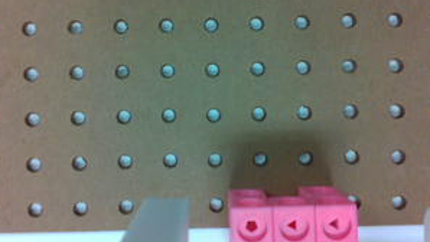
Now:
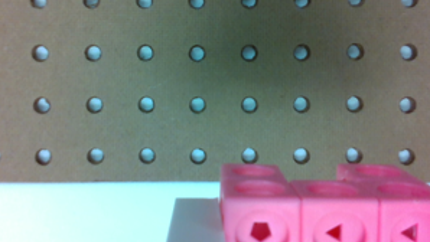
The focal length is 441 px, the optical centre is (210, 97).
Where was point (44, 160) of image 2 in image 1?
[80, 212]
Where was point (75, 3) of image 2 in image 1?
[108, 75]
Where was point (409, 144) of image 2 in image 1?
[400, 191]
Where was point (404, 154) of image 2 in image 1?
[397, 200]
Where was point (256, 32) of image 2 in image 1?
[264, 96]
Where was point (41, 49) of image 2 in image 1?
[78, 114]
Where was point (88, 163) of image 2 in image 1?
[120, 213]
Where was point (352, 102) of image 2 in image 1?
[350, 155]
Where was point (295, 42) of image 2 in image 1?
[298, 104]
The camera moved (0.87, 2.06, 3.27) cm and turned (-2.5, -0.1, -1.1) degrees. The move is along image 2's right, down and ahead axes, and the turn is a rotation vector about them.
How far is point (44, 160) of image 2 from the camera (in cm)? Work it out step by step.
Same point in image 1: (80, 212)
Lens distortion: small
Corrected for the turn = (80, 212) rotated by (2.5, 0.1, 1.1) degrees = (80, 189)
Shift in x = 80 - 44 = 36 px
Pixels from centre = 80 - 210 = -130 px
Depth = (focal length * move right - pixels from centre * move ahead) / shift = (441 * 0.87 - (-130) * 3.27) / 36 = (383.67 - (-425.1)) / 36 = 808.77 / 36 = 22.5 cm
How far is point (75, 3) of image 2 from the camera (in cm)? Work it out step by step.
Same point in image 1: (108, 75)
Lens distortion: small
Corrected for the turn = (108, 75) rotated by (2.5, 0.1, 1.1) degrees = (109, 54)
Shift in y = 54 - 3 = 51 px
Pixels from centre = 54 - 97 = -43 px
Depth = (focal length * move down - pixels from centre * move ahead) / shift = (441 * 2.06 - (-43) * 3.27) / 51 = (908.46 - (-140.61)) / 51 = 1049.07 / 51 = 20.6 cm
